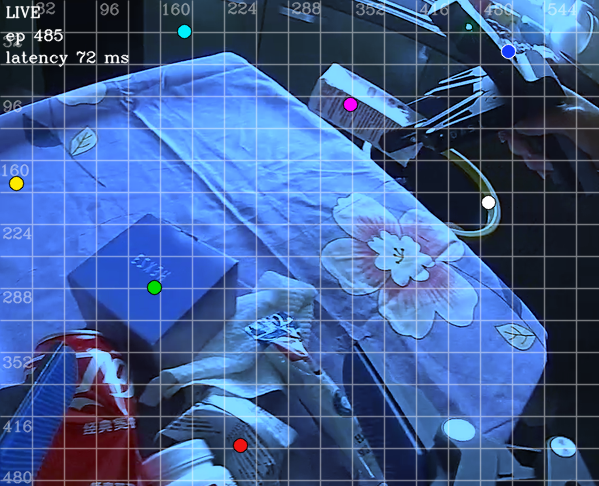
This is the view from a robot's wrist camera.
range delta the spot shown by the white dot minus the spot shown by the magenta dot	0.23m
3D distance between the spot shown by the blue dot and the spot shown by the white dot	0.35m
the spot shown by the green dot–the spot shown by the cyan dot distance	1.01m
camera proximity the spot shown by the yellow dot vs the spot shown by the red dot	the spot shown by the red dot
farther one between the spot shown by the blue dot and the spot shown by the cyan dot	the spot shown by the cyan dot
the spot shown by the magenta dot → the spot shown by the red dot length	0.29m
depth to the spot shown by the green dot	0.22m
